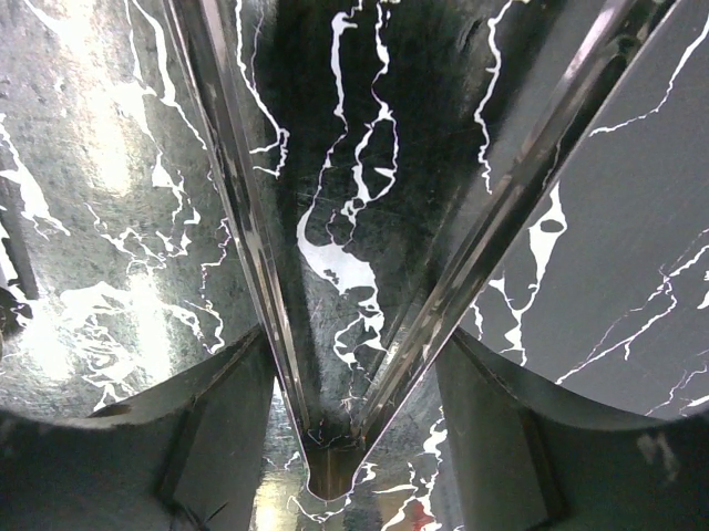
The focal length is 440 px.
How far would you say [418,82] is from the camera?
10.0cm

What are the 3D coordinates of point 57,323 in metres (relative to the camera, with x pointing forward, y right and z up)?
(0.146, -0.103, -0.018)

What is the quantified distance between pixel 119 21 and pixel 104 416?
0.261 feet

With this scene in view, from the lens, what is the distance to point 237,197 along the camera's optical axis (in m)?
0.118

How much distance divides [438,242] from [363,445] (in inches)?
4.51

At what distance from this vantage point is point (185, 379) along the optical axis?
9.0 centimetres

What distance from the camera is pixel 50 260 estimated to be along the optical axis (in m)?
0.129

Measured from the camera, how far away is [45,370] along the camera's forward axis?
0.162 m

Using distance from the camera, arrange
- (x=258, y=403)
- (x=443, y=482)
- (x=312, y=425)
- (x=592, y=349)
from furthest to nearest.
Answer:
1. (x=443, y=482)
2. (x=312, y=425)
3. (x=592, y=349)
4. (x=258, y=403)

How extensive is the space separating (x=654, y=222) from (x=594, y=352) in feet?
0.195

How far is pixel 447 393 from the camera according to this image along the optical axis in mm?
126

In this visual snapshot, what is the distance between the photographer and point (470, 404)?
0.099 meters

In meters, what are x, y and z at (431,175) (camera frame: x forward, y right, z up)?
(0.116, 0.019, 0.025)

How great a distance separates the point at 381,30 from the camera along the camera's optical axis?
9.3 centimetres

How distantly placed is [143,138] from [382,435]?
156 millimetres

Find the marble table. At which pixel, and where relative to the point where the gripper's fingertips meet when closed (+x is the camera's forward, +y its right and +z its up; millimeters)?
(620,221), offset (-22, 80, 34)

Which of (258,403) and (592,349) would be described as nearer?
(258,403)

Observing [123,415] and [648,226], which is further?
[648,226]
